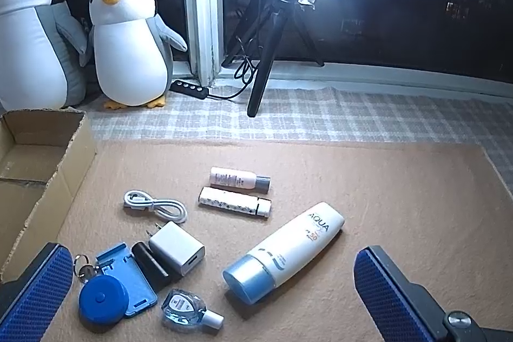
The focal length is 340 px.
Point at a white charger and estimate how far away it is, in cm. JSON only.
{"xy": [176, 248], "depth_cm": 31.5}
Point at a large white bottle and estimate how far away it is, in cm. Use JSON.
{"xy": [296, 243], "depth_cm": 30.8}
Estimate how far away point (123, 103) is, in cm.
53.1
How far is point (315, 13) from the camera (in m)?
0.538
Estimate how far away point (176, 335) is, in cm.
26.9
